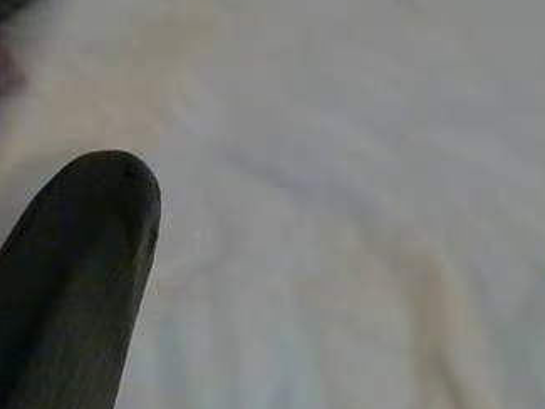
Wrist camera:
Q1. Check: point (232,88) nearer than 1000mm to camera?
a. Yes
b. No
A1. a

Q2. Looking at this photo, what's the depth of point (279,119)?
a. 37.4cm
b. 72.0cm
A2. a

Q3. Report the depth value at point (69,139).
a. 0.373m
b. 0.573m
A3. a

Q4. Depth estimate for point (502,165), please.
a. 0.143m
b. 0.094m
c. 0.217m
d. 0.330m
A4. d

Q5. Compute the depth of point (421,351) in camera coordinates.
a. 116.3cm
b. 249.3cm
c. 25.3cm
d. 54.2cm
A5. c

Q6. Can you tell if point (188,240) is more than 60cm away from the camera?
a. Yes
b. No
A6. b

